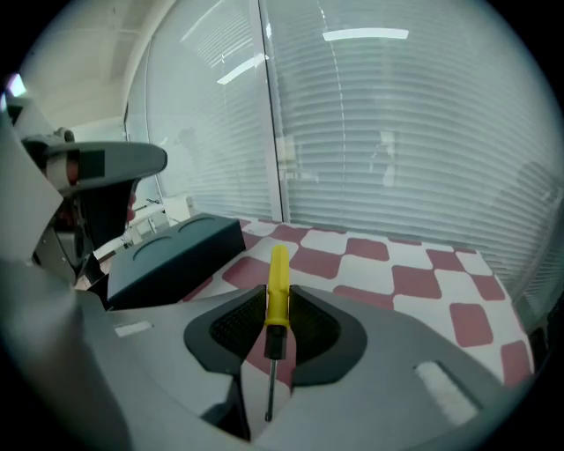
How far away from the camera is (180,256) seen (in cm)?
15.5

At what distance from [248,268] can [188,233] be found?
124 mm

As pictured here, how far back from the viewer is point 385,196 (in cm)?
24.2

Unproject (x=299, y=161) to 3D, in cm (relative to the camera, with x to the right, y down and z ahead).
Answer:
(4.1, -14.7, 30.3)

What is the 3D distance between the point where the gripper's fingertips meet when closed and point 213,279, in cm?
14.4

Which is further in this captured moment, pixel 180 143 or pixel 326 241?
pixel 180 143

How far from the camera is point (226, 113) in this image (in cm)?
31.9

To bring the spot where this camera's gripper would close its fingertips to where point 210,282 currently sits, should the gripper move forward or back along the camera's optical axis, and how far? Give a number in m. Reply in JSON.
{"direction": "forward", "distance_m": 0.083}

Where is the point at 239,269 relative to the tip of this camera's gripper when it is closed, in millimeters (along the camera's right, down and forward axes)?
(-67, 27, 110)

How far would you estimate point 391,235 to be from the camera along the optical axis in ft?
0.872

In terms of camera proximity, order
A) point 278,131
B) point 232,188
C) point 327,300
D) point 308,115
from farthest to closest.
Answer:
point 232,188 > point 278,131 > point 308,115 > point 327,300

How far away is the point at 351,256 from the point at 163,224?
1.572m

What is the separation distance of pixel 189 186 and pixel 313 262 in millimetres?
677

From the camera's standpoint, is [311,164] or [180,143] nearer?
[311,164]

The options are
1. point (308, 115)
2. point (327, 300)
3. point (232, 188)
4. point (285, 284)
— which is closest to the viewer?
point (327, 300)

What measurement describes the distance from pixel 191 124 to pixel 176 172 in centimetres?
30.9

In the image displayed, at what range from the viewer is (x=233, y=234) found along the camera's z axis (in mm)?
235

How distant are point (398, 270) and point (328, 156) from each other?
0.260 meters

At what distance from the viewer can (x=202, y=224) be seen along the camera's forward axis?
243mm

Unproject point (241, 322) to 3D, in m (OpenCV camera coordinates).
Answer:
(-0.024, 0.059, 0.065)

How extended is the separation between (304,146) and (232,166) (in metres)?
0.243

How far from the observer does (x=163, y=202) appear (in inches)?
21.93

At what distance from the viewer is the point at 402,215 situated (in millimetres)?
237

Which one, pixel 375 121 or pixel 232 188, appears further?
pixel 232 188

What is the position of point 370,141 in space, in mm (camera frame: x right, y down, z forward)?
(176, -162, 212)

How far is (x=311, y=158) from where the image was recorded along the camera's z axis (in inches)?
11.29

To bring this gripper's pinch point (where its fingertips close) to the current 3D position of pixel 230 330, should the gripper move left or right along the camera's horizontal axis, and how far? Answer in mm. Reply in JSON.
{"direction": "left", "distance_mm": 22}
